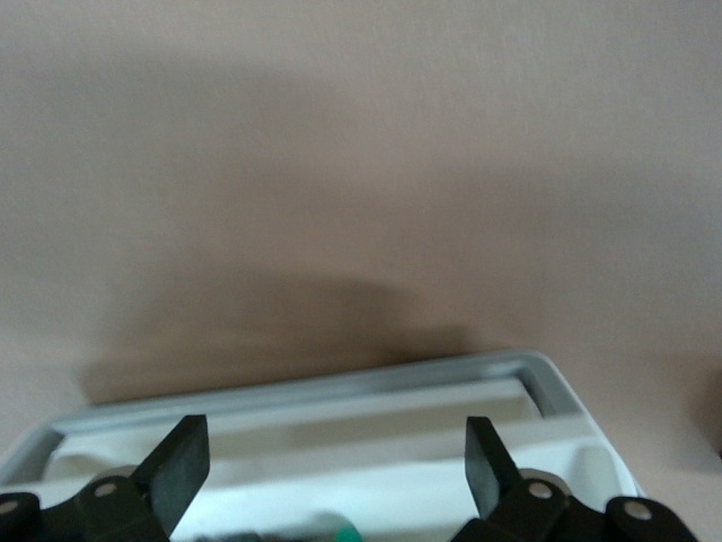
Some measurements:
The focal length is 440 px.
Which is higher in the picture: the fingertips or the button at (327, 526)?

In the picture, the fingertips appear higher than the button at (327, 526).

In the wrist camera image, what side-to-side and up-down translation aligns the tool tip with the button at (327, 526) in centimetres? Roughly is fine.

Left 1 centimetre, down 7 centimetres.

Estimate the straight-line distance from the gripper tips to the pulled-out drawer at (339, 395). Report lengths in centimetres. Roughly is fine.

7 centimetres.

